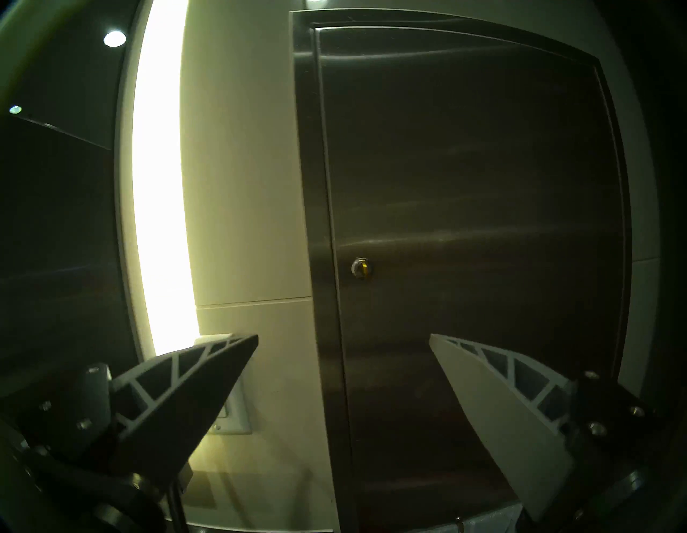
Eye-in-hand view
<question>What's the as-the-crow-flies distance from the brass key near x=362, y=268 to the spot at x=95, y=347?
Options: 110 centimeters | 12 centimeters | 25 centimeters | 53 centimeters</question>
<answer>25 centimeters</answer>
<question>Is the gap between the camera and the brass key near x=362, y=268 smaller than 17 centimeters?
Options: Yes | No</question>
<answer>No</answer>
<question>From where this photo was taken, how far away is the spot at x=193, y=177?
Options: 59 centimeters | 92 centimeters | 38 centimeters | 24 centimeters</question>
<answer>24 centimeters</answer>
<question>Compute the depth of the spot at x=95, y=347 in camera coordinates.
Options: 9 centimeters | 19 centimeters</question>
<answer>19 centimeters</answer>
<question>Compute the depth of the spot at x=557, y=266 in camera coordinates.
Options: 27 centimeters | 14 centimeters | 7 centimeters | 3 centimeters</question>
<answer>27 centimeters</answer>
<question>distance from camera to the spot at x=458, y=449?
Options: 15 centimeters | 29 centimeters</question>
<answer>29 centimeters</answer>
